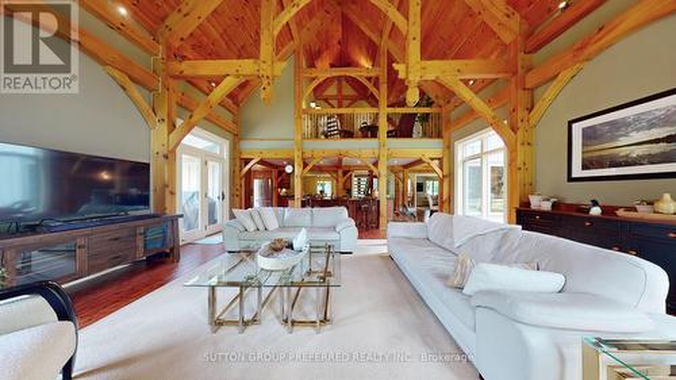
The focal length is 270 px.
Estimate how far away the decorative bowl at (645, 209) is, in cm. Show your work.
Edges: (635, 208), (653, 208)
Actual size ≈ 17.6 cm
Size in pixels = 653 − 635 = 18 px
Distance from the camera = focal length × actual size / size in pixels = 270 × 17.6 / 18 = 264.0 cm
